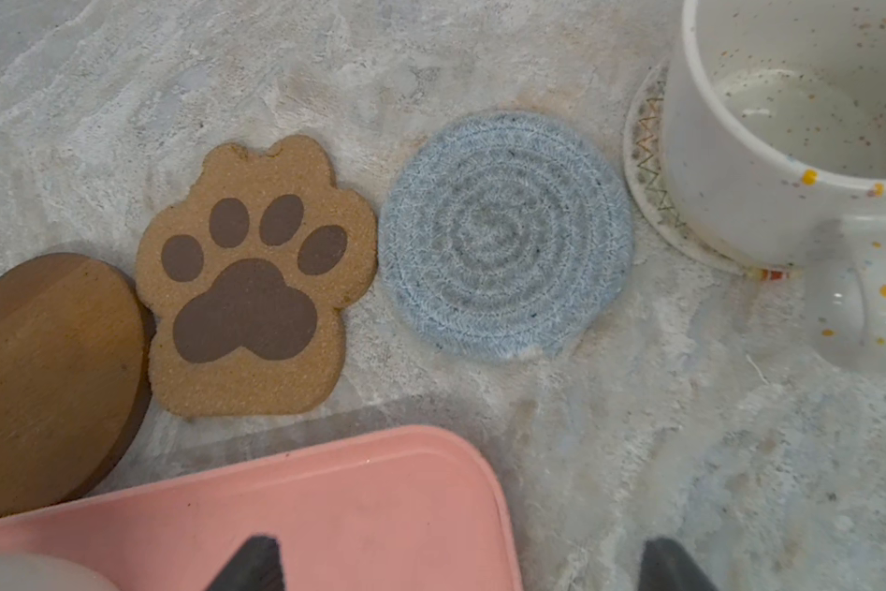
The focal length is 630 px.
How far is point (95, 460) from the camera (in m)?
0.266
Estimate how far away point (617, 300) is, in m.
0.254
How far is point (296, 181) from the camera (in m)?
0.294
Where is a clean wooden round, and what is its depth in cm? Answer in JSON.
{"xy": [40, 379], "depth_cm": 28.3}
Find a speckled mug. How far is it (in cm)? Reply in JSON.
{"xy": [864, 80], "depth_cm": 23.4}
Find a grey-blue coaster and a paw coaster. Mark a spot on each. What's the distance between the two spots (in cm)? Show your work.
Grey-blue coaster: pixel (508, 234), depth ≈ 26.5 cm
Paw coaster: pixel (255, 276), depth ≈ 28.3 cm
Offset across the image ≈ 11.3 cm
Depth offset = 28.3 - 26.5 = 1.8 cm
Distance = sqrt(offset across the image^2 + depth offset^2) = sqrt(11.3^2 + 1.8^2) = 11.4 cm
